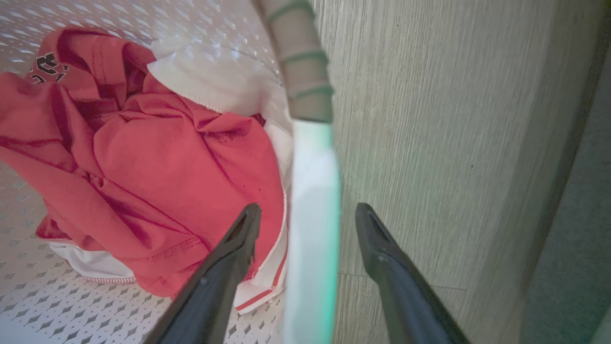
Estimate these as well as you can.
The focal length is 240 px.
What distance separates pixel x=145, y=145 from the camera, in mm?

157 mm

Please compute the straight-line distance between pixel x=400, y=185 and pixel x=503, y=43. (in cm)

12.8 cm

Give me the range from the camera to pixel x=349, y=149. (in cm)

20.2 cm

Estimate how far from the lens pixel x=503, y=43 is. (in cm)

16.6 cm

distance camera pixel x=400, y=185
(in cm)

19.9 cm

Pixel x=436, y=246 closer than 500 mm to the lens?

Yes

